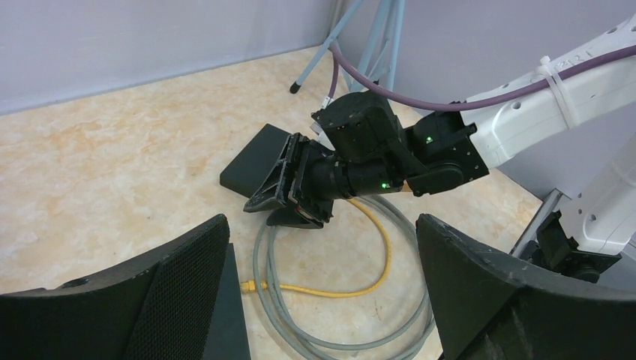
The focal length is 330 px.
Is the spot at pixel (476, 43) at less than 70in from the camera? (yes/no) yes
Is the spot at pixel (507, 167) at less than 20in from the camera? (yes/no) no
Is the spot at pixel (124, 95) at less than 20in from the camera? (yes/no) no
